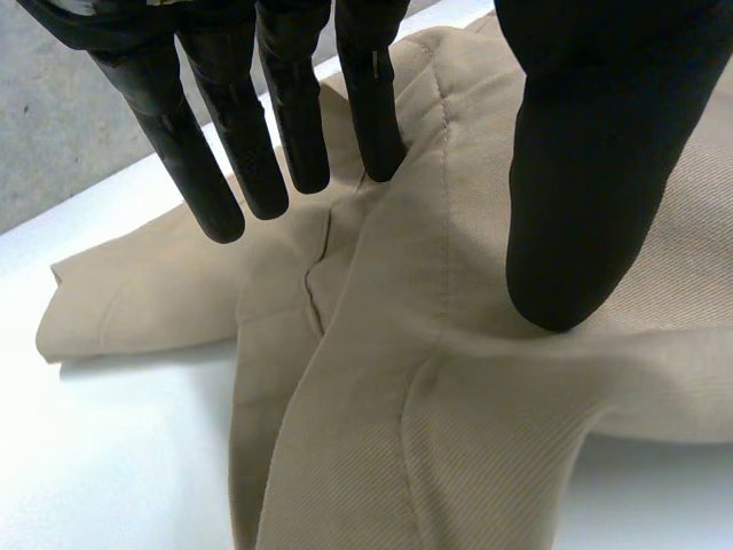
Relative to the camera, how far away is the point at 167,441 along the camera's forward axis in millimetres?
188

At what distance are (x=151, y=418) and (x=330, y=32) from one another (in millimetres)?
622

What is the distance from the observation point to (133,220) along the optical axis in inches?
16.48

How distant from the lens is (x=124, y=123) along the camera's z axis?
54.7 centimetres

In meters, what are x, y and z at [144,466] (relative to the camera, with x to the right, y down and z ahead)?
(-0.091, 0.077, 0.183)

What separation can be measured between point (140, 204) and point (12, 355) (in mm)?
202

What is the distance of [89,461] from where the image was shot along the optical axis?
0.639ft

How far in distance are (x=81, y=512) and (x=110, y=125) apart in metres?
0.498

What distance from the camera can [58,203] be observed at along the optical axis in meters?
0.534

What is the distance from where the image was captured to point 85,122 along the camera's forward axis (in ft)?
1.716

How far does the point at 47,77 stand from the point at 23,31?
4.4 cm

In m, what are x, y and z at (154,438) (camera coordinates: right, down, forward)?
(-0.092, 0.069, 0.192)

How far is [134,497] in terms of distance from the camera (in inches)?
6.86

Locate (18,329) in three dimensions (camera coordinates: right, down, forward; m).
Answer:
(-0.246, 0.036, 0.314)

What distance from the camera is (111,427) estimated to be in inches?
8.08

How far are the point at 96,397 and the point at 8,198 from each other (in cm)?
42.0

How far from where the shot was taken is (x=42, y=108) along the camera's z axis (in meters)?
0.496

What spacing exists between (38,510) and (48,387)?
0.081m
